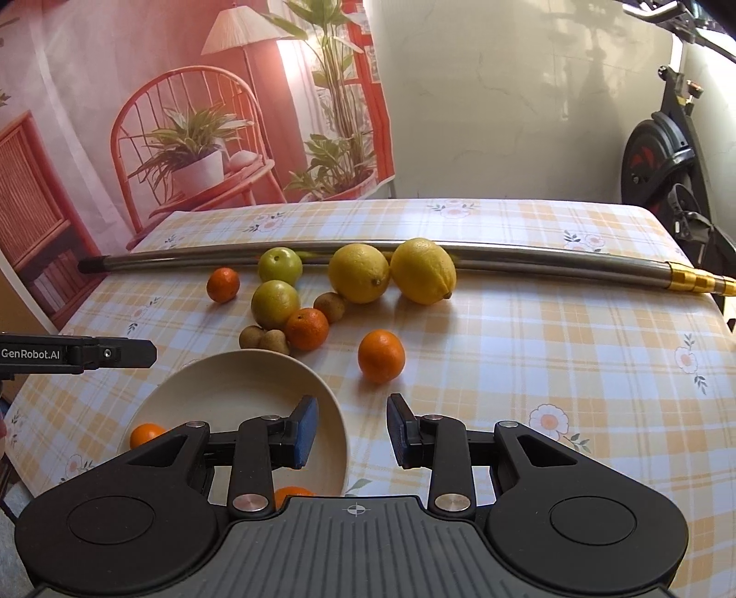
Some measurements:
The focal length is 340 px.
<question>From the camera's view, the space between the small orange at 382,358 and the tangerine at 223,285 lies on which side of the small orange at 382,358, right or left?</question>
<answer>left</answer>
<question>If the gripper drifted off the small orange at 382,358 and ended up over the tangerine at 223,285, which way did it drift, right or left?</question>
<answer>left</answer>
